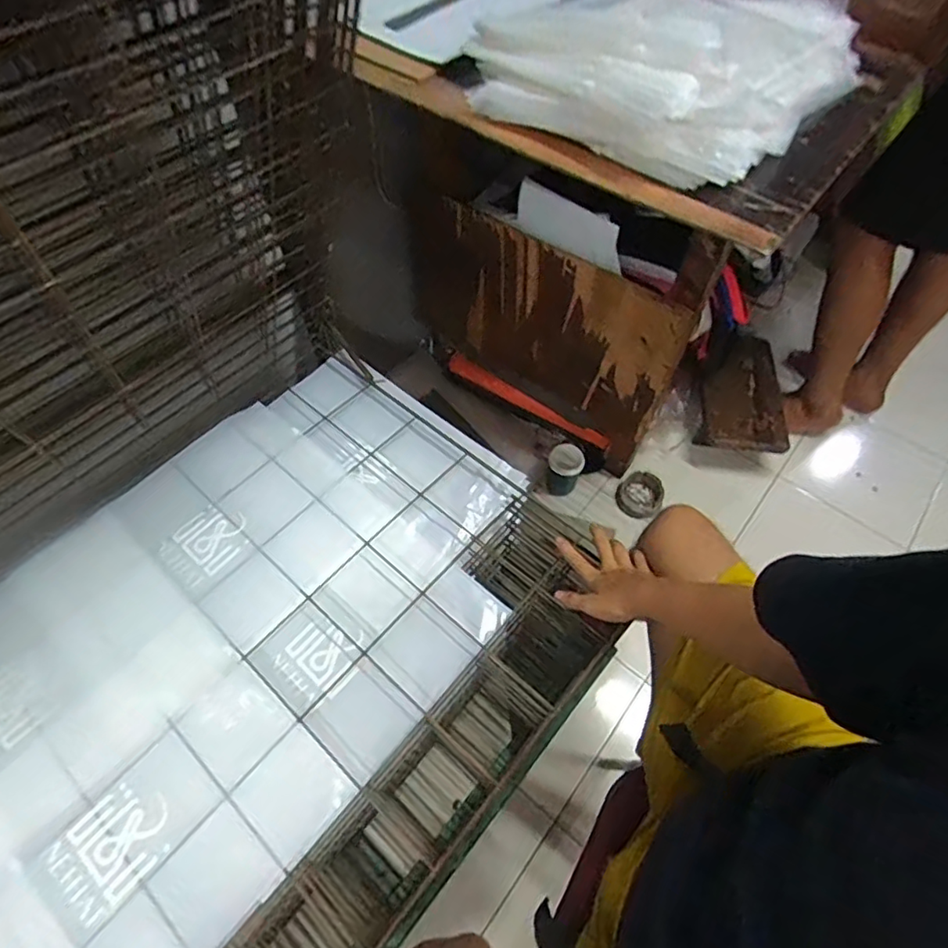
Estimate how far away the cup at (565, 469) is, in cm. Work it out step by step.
Endpoints: (564, 441), (564, 496)
Actual size ≈ 12.2 cm
Apparent size = 496 - 441 = 55 px
Focal length ≈ 570 px
Depth = focal length · actual size / apparent size = 570 · 12.2 / 55 = 126.4 cm
